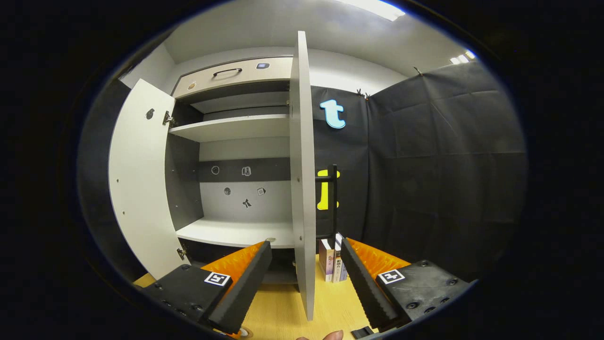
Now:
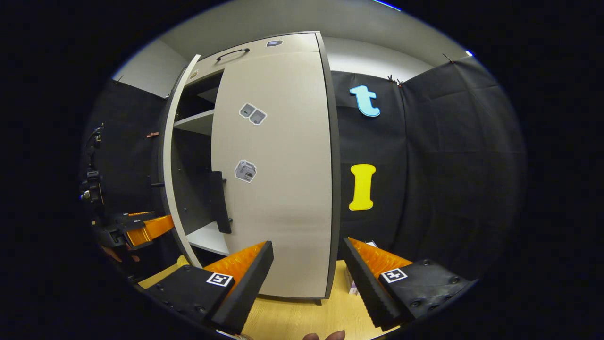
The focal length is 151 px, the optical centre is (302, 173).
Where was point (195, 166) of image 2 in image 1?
[185, 169]
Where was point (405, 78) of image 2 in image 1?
[373, 91]
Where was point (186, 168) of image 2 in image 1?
[178, 170]
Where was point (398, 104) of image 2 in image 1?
[363, 116]
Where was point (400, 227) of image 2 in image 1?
[366, 224]
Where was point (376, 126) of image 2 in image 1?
[341, 137]
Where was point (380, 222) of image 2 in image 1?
[347, 219]
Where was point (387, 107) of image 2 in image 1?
[352, 119]
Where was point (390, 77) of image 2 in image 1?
[358, 91]
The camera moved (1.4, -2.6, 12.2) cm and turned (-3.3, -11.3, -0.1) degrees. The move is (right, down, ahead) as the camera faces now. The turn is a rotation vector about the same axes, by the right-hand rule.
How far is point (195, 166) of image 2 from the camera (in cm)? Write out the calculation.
Match in image 1: (185, 169)
Lens distortion: too large to triangulate
Depth: about 48.3 cm
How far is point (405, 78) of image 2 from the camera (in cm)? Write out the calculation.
Match in image 1: (373, 91)
Lens distortion: too large to triangulate
Depth: about 84.1 cm
